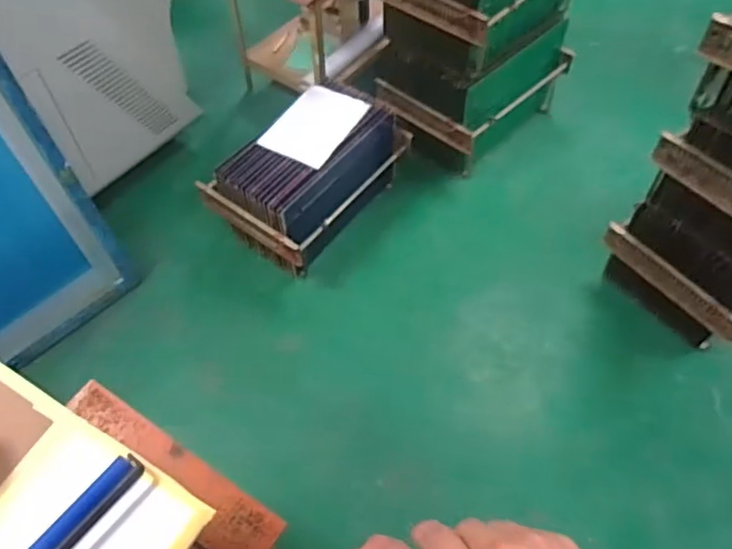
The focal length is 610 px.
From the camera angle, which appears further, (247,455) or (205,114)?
(205,114)

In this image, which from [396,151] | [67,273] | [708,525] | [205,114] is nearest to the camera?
[708,525]

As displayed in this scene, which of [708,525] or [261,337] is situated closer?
[708,525]

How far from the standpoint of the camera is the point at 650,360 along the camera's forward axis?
176.5 cm

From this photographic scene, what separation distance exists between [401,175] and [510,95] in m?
0.438

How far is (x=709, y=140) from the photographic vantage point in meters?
1.398

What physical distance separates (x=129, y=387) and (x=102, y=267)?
1.289 feet

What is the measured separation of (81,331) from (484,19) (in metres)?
1.467

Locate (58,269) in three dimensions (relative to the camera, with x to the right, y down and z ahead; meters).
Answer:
(-0.934, -0.011, 1.788)

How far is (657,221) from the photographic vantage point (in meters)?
1.643

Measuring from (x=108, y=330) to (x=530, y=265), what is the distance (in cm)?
130.2

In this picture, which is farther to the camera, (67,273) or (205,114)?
(205,114)

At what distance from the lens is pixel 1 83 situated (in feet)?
4.752

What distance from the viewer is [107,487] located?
749 millimetres

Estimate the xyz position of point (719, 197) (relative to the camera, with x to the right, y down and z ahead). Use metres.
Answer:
(0.792, -0.169, 1.431)

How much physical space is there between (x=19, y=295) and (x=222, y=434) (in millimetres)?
725

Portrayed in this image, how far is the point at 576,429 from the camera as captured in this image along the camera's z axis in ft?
5.554

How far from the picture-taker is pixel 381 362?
189.5 cm

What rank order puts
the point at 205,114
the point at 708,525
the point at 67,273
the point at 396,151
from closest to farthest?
the point at 708,525
the point at 67,273
the point at 396,151
the point at 205,114

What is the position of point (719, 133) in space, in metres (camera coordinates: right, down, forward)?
(0.759, -0.299, 1.377)

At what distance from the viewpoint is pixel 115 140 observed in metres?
1.997

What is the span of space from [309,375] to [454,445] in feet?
1.611

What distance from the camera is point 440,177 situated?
6.967 ft
